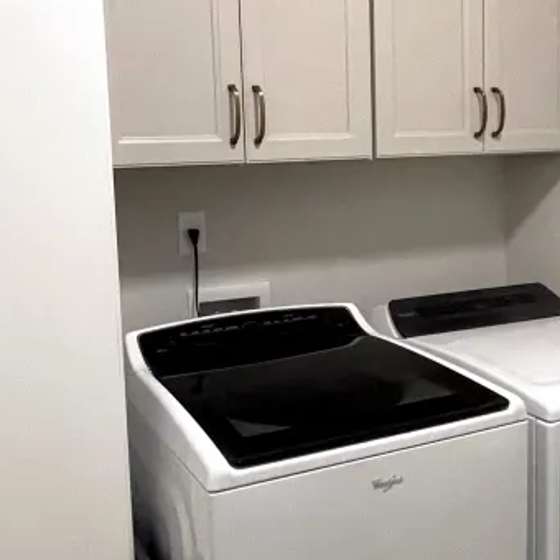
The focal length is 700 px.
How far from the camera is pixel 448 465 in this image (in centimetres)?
140

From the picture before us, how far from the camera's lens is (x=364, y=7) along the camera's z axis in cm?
179

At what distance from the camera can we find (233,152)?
5.47 ft

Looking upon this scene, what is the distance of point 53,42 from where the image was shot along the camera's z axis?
1133 mm

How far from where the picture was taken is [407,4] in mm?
1859

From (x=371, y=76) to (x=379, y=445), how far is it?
0.99m

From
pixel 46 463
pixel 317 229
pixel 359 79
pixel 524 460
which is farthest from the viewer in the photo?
pixel 317 229

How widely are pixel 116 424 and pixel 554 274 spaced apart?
1.69 meters

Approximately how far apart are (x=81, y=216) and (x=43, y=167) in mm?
107

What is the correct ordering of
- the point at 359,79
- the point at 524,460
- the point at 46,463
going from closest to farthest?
the point at 46,463 < the point at 524,460 < the point at 359,79

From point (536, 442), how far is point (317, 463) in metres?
0.55

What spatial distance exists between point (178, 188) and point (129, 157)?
419mm

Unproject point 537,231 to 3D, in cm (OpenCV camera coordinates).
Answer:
(87, -17, 246)

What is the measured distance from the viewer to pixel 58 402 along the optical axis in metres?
1.22

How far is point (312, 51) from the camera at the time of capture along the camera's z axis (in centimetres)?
174

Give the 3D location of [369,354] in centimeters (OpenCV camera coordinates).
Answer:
(21, 17, 170)

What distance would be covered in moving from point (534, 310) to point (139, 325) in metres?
1.18

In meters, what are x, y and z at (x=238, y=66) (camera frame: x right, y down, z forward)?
(-0.10, -0.51, 1.64)

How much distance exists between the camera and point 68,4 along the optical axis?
1136 millimetres

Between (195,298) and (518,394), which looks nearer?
(518,394)

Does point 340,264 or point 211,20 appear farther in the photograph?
point 340,264

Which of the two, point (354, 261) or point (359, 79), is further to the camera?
point (354, 261)

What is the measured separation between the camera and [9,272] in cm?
115
